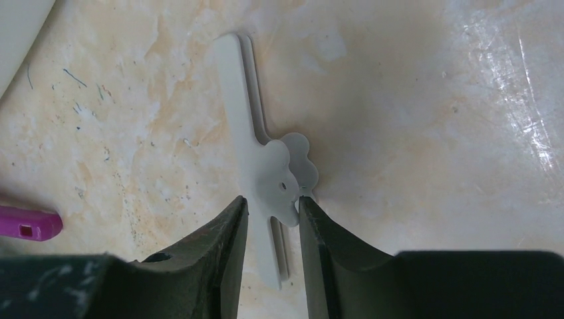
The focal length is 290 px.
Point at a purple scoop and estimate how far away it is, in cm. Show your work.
Pixel: (32, 225)
Edges: (28, 239), (32, 210)
Size in the image = sqrt((32 - 28)**2 + (239 - 210)**2) = 29 px
True size ~ 2.6 cm
Depth = focal length * true size / size in the image = 290 * 2.6 / 29 = 26.0 cm
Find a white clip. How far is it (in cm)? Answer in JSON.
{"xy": [279, 176], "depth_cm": 15.2}
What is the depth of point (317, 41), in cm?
13.2
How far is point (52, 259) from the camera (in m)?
0.034
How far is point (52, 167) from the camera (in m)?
0.253
